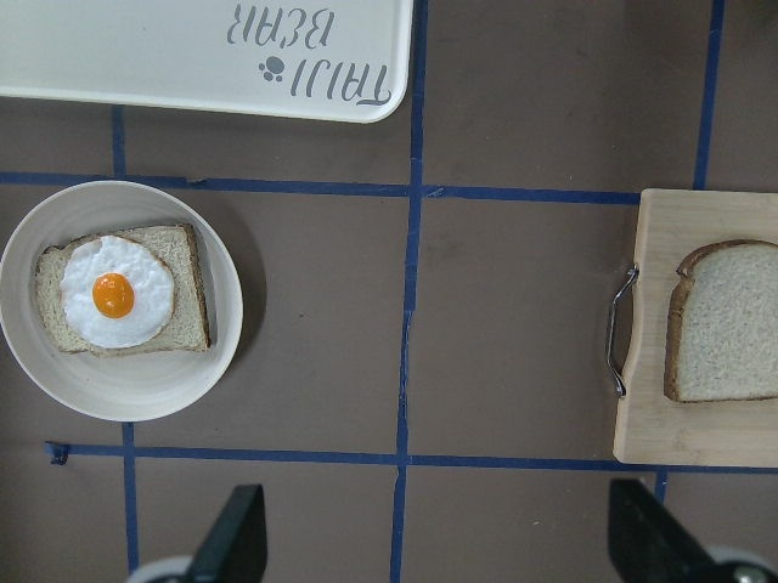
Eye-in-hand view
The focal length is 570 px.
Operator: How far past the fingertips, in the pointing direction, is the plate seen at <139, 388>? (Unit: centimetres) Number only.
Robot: 32
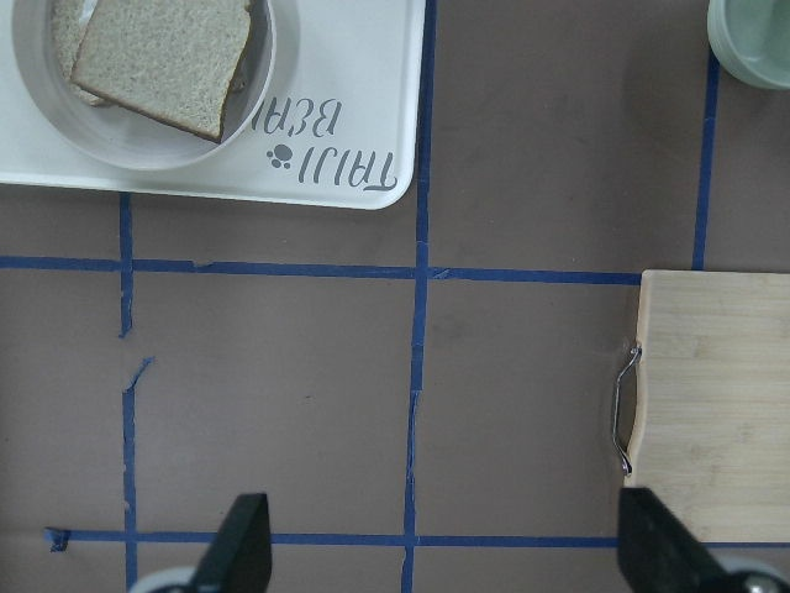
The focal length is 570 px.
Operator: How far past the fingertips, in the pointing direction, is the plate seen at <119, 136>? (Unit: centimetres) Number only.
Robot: 32
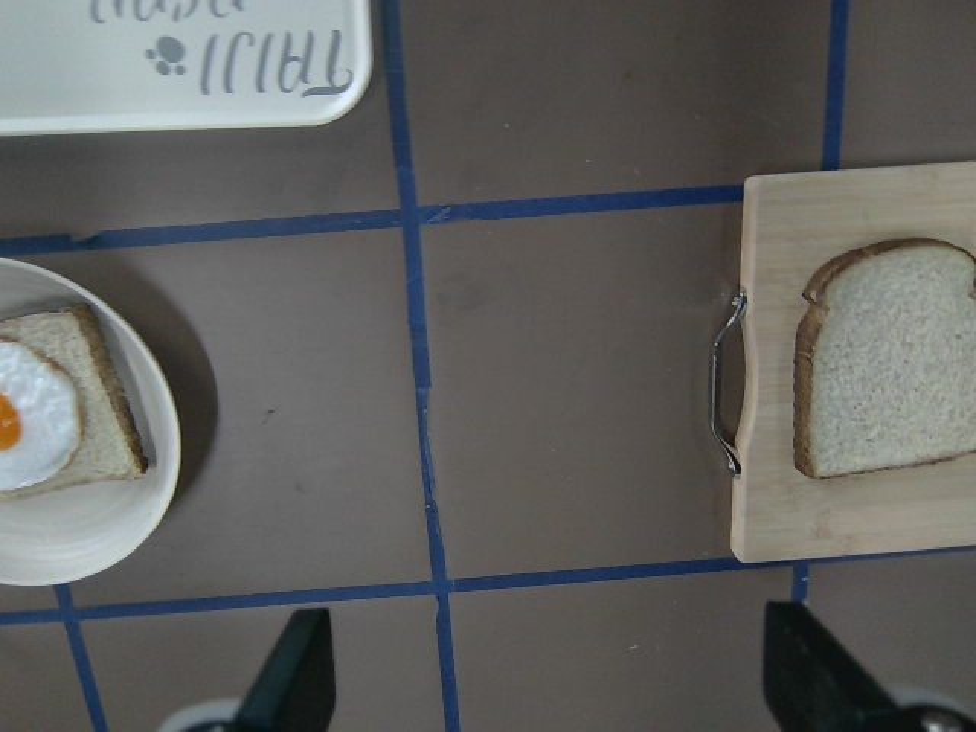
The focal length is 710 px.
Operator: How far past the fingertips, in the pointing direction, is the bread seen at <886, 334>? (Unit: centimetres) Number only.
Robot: 24
